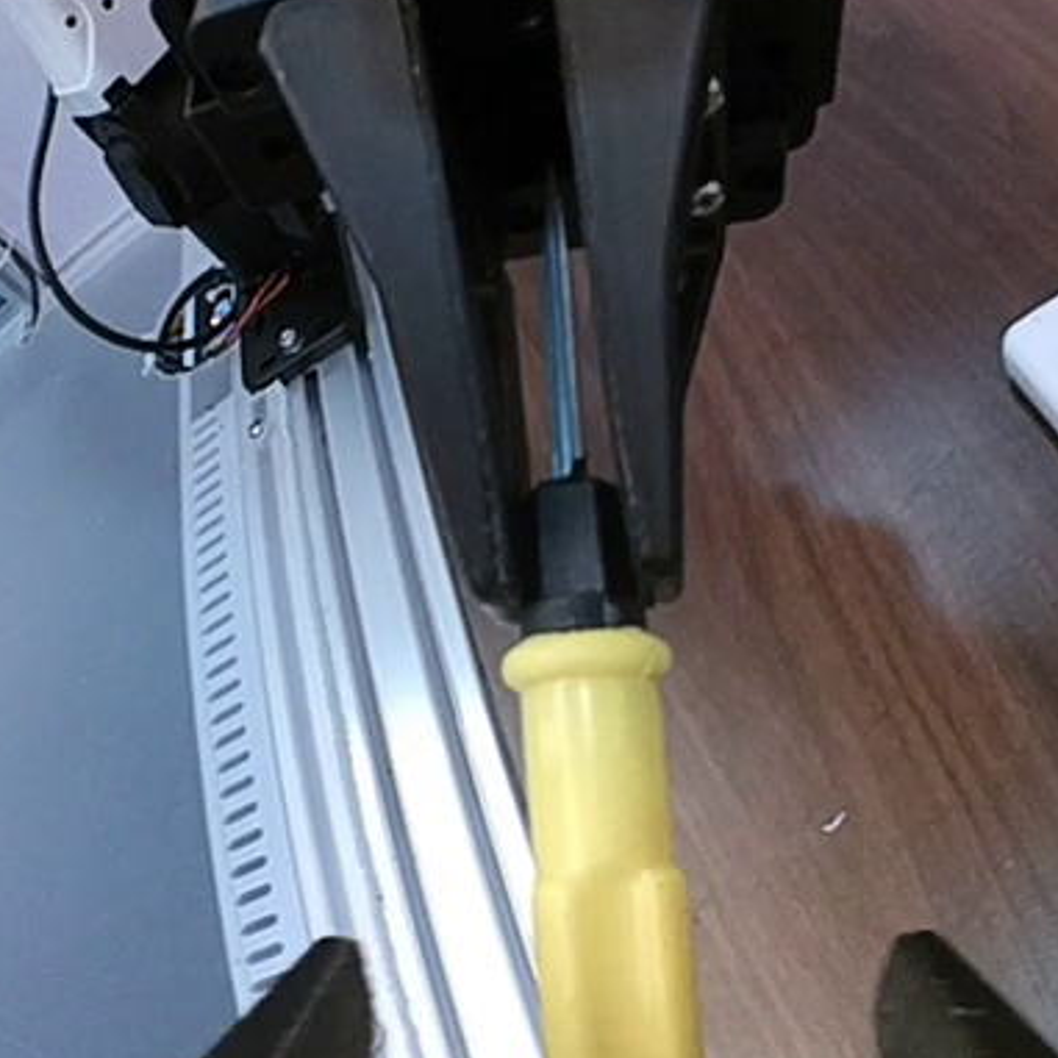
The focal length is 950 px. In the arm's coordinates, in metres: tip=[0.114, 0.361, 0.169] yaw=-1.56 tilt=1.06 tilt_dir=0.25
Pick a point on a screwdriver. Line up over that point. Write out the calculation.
Screwdriver: pixel (612, 881)
Where the gripper would land: (625, 990)
Offset right in the image ~ 0.004 m
Offset up in the image ~ 0.010 m
Image right, in the arm's axes = (cos(yaw), sin(yaw)) = (cos(-1.56), sin(-1.56)) = (0.011, -1.000)
Image up, in the arm's axes = (-sin(yaw), cos(yaw)) = (1.000, 0.011)
Move = offset right * image right + offset up * image up = 0.004 * (0.011, -1.000) + 0.010 * (1.000, 0.011) = (0.010, -0.004) m
Goal = tip + move = (0.114, 0.361) + (0.010, -0.004) = (0.124, 0.357) m
Distance to move = sqrt(0.010**2 + (-0.004)**2) = 0.011 m
Already lined up (within 0.02 m)? 0.011 < 0.02, so yes
